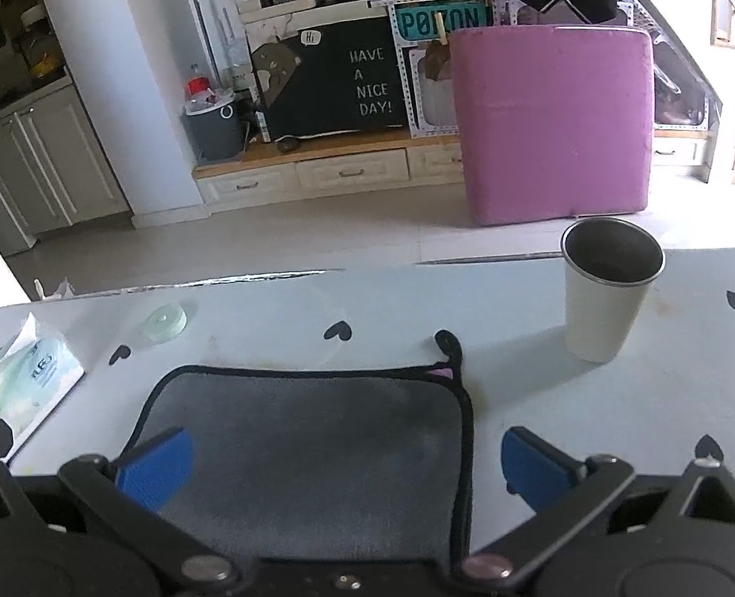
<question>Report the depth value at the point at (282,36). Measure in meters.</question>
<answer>approximately 1.732 m</answer>
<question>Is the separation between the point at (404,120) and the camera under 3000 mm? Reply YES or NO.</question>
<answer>YES</answer>
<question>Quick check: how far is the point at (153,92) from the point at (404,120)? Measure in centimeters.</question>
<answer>approximately 111.4 cm</answer>
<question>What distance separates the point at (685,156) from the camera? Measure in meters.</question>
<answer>approximately 1.815 m</answer>
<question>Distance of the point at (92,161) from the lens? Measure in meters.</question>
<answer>approximately 2.085 m</answer>
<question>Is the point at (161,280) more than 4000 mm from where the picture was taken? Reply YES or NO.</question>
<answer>NO</answer>
